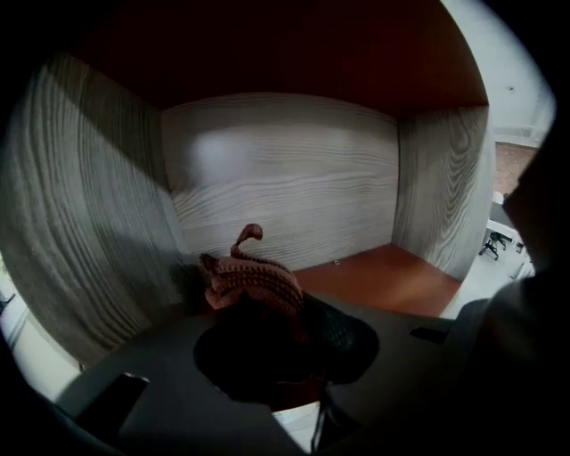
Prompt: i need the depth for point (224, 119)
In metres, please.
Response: 0.100

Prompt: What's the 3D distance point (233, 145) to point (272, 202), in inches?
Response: 2.7

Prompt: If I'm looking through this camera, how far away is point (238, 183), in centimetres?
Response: 12.4

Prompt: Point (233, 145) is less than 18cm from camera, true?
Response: yes

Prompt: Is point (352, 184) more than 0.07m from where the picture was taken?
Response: yes

